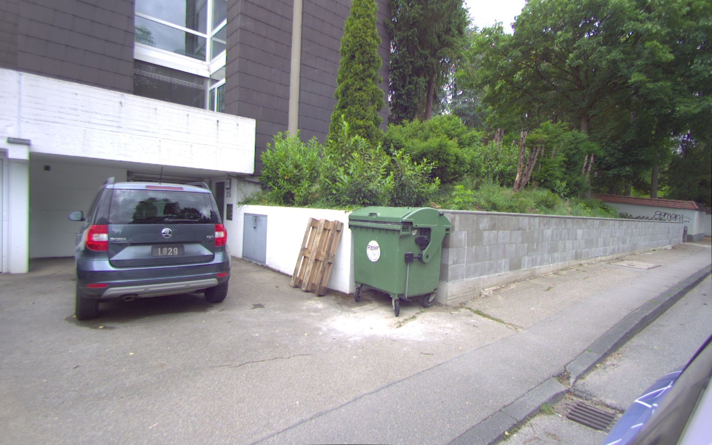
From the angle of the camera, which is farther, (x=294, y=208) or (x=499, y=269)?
(x=294, y=208)

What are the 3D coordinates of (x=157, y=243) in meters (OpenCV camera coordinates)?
(-2.30, 0.29, 4.38)

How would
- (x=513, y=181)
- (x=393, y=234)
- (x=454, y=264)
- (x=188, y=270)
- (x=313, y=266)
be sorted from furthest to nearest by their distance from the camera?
(x=513, y=181) → (x=313, y=266) → (x=454, y=264) → (x=393, y=234) → (x=188, y=270)

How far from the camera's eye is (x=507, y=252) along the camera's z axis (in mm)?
6771

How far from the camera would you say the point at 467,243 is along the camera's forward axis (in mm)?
5902

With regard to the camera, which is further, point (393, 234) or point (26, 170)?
point (26, 170)

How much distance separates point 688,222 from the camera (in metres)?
21.1

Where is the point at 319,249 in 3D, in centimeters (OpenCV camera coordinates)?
(-55, 51, 632)

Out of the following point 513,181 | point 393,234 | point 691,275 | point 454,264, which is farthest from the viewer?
point 513,181

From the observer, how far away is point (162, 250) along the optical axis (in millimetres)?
4437

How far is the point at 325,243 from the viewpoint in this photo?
6.33 m

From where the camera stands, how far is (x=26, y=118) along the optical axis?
6.48m

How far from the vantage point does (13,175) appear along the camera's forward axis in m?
6.78

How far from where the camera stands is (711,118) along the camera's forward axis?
16123 mm

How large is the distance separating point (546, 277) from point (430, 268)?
3.52 meters

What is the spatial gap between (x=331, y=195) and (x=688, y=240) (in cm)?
2351

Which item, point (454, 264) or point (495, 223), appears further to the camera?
point (495, 223)

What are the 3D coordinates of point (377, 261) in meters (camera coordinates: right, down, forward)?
(0.38, 0.59, 5.30)

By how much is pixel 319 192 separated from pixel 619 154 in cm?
1845

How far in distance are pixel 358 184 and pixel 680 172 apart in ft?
88.2

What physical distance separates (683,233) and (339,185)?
69.1 feet

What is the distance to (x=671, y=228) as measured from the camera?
658 inches

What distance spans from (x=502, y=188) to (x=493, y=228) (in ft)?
21.3
